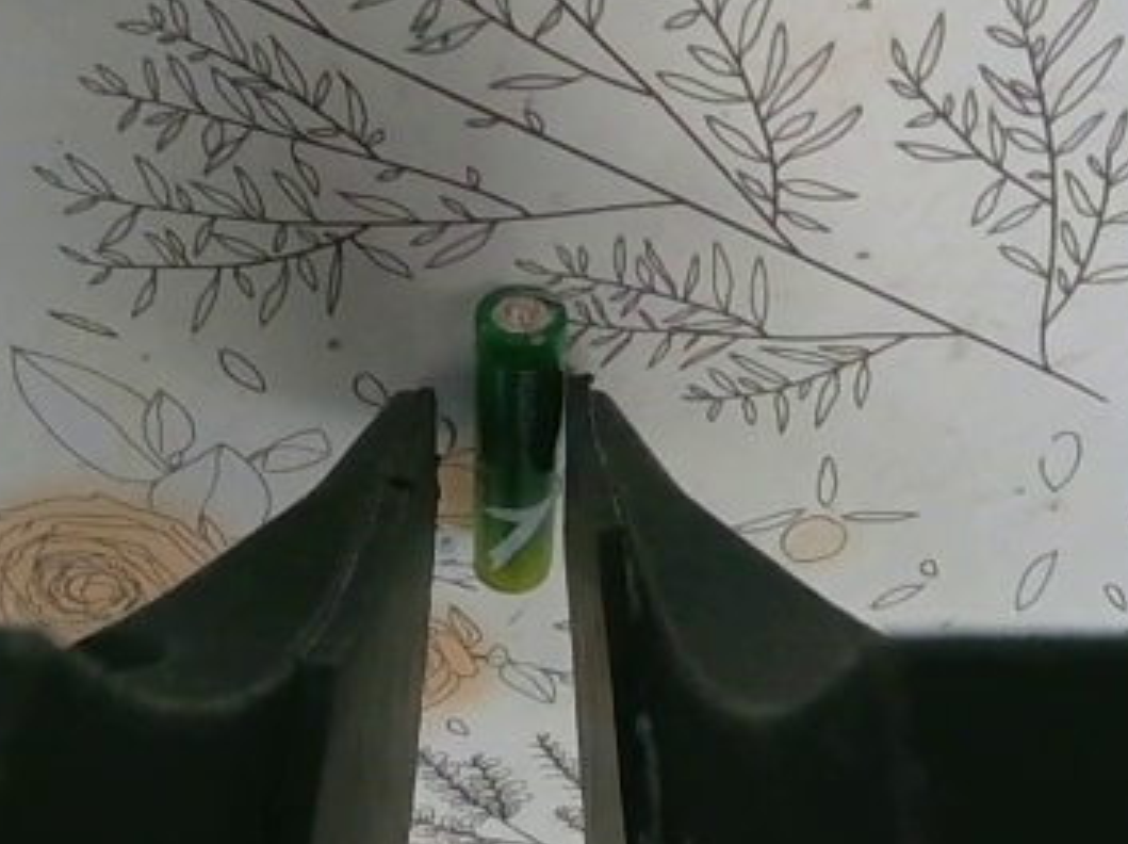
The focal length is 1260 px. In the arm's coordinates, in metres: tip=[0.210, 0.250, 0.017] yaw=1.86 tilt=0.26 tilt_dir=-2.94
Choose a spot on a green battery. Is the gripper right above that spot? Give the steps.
Green battery: at (522, 324)
Spot straight below the gripper: (500, 418)
Error right in the image ≈ 0.003 m
Error up in the image ≈ 0.013 m
Image right, in the arm's axes = (cos(yaw), sin(yaw)) = (cos(1.86), sin(1.86)) = (-0.285, 0.958)
Image up, in the arm's axes = (-sin(yaw), cos(yaw)) = (-0.958, -0.285)
Move = error right × image right + error up × image up = 0.003 × (-0.285, 0.958) + 0.013 × (-0.958, -0.285) = (-0.013, -0.001) m
Target = tip + move = (0.210, 0.250) + (-0.013, -0.001) = (0.197, 0.249) m
Distance to move = √((-0.013)² + (-0.001)²) = 0.013 m
Lined up (within 0.02 m)? 0.013 < 0.02, so yes
